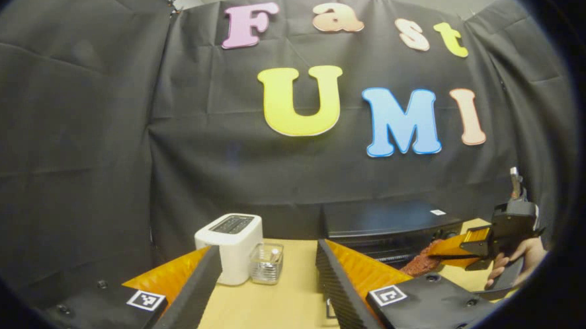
The camera is separated from the white toaster at 229,238 by 462 millimeters.
Of the spot at pixel 203,229 and the spot at pixel 332,132, the shallower in depth is the spot at pixel 203,229.
The spot at pixel 407,191 has a depth from the camera of 794 millimeters.
